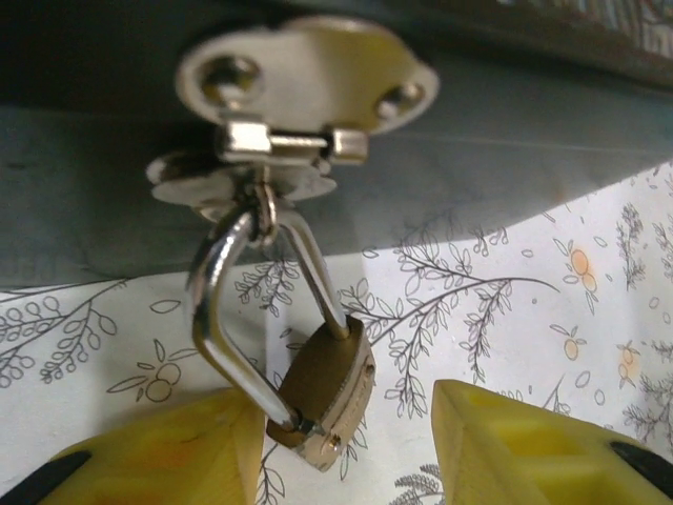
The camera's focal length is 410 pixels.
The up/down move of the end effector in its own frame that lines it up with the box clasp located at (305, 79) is 7.0 cm up.
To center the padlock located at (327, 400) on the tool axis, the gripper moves 0.4 cm left and 0.9 cm up.
